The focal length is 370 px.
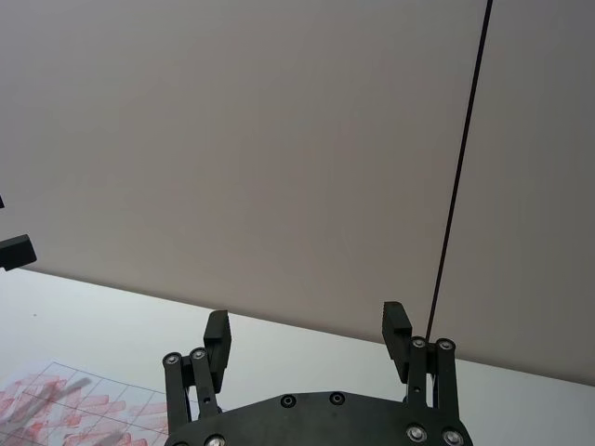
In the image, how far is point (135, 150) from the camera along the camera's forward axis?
0.495m

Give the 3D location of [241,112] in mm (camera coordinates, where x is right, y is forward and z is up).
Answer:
(-71, 446, 135)

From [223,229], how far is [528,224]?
0.370m

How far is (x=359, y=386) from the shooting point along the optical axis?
40.7 centimetres

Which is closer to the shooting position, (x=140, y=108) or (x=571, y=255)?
(x=571, y=255)

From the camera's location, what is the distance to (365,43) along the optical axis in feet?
1.295

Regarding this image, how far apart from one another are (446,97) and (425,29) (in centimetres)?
7.3

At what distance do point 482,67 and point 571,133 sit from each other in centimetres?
11.4

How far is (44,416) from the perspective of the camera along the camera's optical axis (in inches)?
14.24

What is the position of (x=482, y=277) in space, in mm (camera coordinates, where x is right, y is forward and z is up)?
(216, 430, -64)

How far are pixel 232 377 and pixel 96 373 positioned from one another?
153 millimetres

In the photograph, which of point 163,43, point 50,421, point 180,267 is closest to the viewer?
point 50,421

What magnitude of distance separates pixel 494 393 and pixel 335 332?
0.197 meters

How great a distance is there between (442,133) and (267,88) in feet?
0.677

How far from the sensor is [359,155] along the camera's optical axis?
42.7 cm

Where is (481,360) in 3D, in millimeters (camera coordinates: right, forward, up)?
(229, 457, -174)

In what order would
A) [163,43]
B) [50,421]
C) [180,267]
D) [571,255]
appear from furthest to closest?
[180,267] → [163,43] → [571,255] → [50,421]

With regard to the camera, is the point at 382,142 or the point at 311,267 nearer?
the point at 382,142

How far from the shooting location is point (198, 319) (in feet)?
1.599

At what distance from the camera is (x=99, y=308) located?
1.636ft

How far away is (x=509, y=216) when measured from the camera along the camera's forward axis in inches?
16.00

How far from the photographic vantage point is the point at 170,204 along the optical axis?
19.90 inches

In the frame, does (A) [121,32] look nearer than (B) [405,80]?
No
